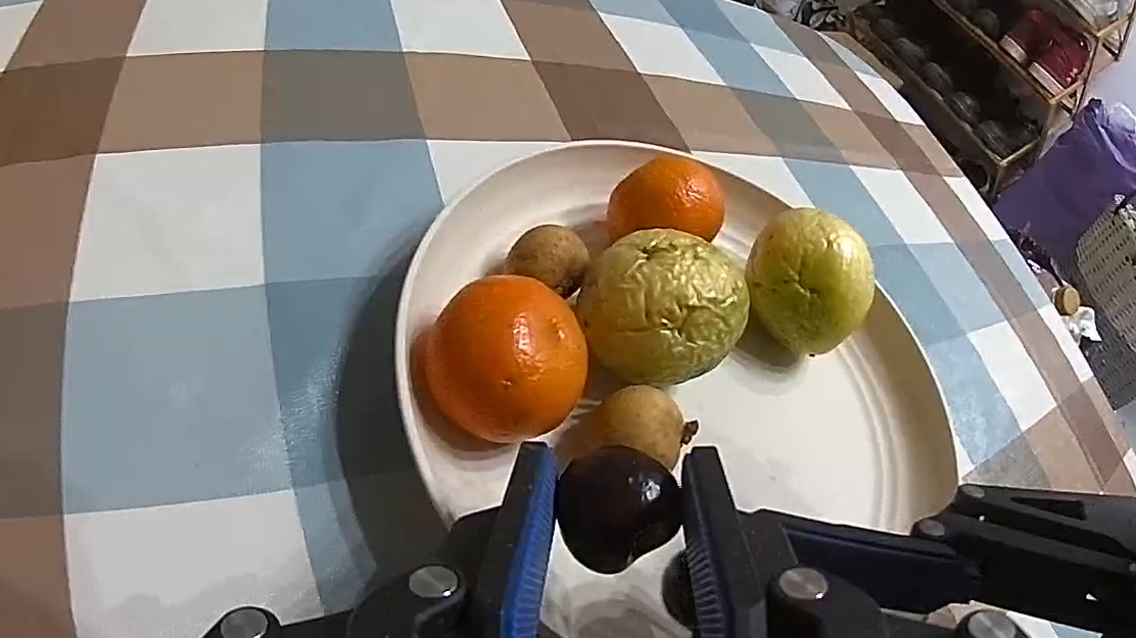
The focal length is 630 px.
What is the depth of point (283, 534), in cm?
12.9
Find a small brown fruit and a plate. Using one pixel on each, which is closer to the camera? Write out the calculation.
Small brown fruit: at (635, 422), depth ≈ 15.7 cm
Plate: at (840, 437), depth ≈ 21.9 cm
Compare the depths: 15.7 < 21.9
Closer: small brown fruit
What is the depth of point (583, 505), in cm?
11.7
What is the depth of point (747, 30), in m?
0.445
